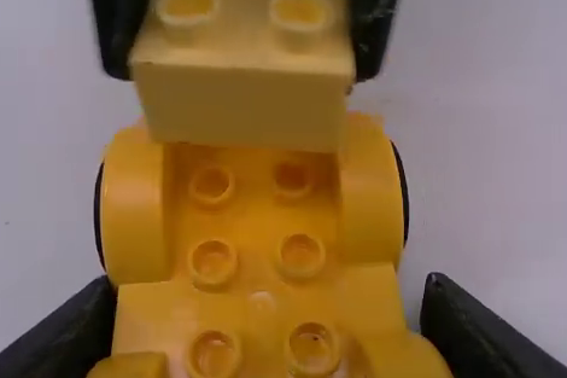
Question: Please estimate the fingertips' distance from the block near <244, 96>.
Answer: 4.6 centimeters.

